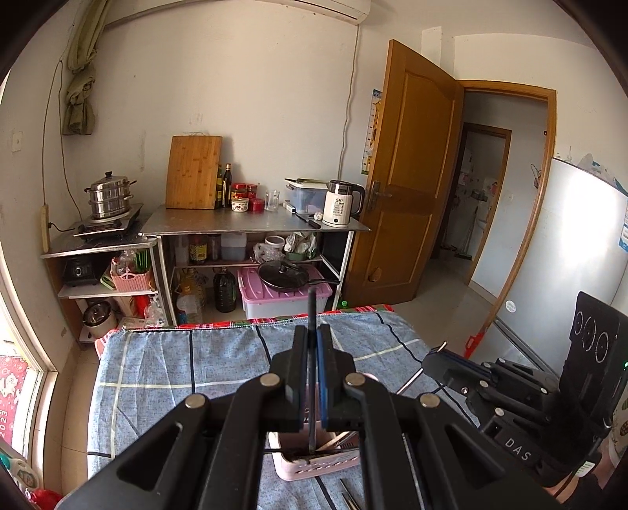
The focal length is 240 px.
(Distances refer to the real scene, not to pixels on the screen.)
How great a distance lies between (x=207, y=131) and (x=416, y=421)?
1.541 metres

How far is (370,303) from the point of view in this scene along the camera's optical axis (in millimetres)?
1862

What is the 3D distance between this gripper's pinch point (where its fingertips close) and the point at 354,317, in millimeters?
528

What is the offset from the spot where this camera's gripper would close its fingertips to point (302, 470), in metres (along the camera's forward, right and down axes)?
(0.116, -0.012, 0.242)

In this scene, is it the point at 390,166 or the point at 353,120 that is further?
the point at 353,120

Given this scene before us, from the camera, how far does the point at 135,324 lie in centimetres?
118.9

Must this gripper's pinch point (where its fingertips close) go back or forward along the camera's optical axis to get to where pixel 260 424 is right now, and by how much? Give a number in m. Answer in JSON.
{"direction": "back", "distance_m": 0.067}

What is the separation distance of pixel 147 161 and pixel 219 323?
1.209 metres

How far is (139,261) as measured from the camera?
3.180ft

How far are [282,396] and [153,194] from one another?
155.4 cm

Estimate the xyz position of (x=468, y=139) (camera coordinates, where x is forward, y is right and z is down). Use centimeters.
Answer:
(252.4, 224.0, -185.0)

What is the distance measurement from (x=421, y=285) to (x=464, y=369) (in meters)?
2.518

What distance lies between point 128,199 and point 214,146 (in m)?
0.572

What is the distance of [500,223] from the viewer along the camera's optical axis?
210.1 cm

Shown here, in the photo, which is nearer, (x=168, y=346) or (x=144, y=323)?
(x=168, y=346)

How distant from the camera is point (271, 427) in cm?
6.8

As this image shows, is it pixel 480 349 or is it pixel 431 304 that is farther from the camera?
pixel 431 304

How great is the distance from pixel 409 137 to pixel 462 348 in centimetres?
160.5

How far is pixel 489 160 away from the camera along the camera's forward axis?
7.925 feet

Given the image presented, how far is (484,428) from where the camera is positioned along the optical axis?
0.088 m

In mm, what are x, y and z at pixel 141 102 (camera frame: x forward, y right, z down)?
(887, -988, -975)

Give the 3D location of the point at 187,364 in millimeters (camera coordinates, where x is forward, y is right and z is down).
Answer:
(417, -250, 192)

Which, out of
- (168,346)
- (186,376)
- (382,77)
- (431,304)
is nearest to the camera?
(186,376)

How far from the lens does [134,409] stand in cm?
28.9

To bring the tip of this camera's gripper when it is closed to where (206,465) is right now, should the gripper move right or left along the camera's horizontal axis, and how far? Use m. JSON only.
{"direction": "left", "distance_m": 0.032}

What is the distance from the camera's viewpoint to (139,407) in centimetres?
29.9

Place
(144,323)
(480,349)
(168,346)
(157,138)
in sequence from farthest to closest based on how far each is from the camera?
1. (144,323)
2. (157,138)
3. (480,349)
4. (168,346)
